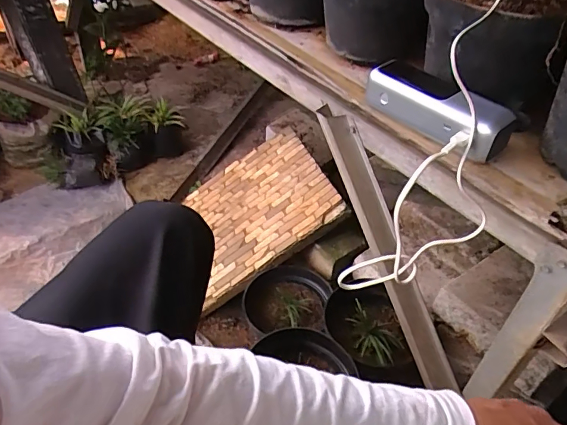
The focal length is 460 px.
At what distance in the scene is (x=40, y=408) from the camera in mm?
234

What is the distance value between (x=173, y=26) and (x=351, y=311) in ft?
4.944

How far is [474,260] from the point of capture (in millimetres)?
853

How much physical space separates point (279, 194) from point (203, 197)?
0.212 meters

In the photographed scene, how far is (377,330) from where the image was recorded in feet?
2.509

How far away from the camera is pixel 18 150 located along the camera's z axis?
4.159 ft

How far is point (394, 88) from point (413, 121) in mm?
43

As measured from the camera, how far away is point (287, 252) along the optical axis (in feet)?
3.084

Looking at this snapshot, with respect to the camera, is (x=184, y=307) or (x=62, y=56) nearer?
(x=184, y=307)

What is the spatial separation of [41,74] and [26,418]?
1197mm

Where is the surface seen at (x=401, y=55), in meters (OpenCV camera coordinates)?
(0.149, -0.199, 0.581)

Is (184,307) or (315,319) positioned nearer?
(184,307)

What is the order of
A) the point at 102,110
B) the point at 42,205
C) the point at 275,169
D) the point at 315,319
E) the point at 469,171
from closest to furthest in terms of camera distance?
the point at 469,171 < the point at 315,319 < the point at 275,169 < the point at 42,205 < the point at 102,110

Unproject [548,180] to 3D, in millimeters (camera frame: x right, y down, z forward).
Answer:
(262, -32, 454)

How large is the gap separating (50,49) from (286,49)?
0.795 m

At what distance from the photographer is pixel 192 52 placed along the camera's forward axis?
1813mm

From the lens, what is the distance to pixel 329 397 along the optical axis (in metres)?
0.329

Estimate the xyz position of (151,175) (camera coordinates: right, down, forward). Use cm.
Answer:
(-36.1, -10.0, 125.7)

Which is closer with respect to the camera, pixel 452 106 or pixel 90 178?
pixel 452 106

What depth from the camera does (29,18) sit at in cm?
108.3

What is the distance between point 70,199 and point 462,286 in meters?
0.952

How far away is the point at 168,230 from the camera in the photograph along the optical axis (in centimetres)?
48.3

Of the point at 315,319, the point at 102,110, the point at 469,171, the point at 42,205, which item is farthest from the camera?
the point at 102,110
